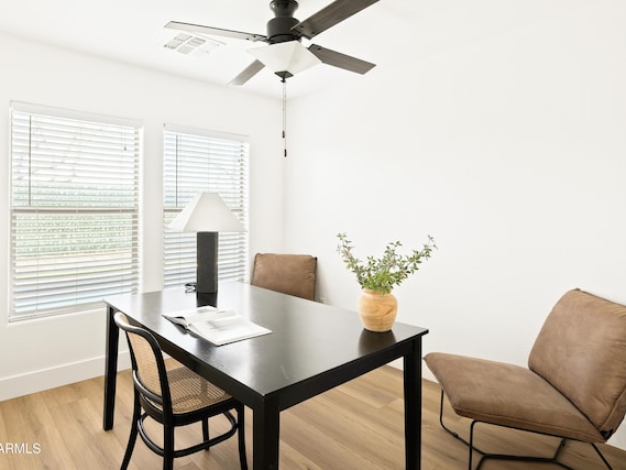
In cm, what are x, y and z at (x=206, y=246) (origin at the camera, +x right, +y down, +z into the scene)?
(-70, 7, 254)

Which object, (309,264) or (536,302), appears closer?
(536,302)

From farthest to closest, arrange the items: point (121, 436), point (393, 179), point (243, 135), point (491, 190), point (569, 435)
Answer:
point (243, 135), point (393, 179), point (491, 190), point (121, 436), point (569, 435)

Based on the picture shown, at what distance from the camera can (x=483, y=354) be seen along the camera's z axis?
9.33ft

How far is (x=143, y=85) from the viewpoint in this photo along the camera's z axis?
132 inches

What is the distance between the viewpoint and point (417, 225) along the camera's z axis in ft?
10.5

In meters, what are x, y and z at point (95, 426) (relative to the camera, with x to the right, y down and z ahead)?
(-1.37, 1.20, 2.44)

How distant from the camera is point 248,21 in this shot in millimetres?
2483

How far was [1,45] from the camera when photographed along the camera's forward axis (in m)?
2.70

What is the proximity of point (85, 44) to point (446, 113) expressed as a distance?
2.76 meters

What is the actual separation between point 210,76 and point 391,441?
327cm

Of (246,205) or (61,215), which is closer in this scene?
(61,215)

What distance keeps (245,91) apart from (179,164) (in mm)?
1064

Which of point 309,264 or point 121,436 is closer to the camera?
point 121,436

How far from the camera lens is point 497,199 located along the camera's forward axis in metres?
2.73

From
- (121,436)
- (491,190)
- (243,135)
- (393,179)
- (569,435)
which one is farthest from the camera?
(243,135)

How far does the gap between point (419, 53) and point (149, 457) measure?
326 cm

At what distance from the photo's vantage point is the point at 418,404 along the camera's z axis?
1.80 metres

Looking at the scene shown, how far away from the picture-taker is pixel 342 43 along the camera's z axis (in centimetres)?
283

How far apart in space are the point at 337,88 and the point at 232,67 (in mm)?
1062

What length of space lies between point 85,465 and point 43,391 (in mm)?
1176

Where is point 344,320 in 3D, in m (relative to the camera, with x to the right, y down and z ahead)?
(0.16, 0.44, 1.98)

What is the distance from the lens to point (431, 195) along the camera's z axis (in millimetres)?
3108
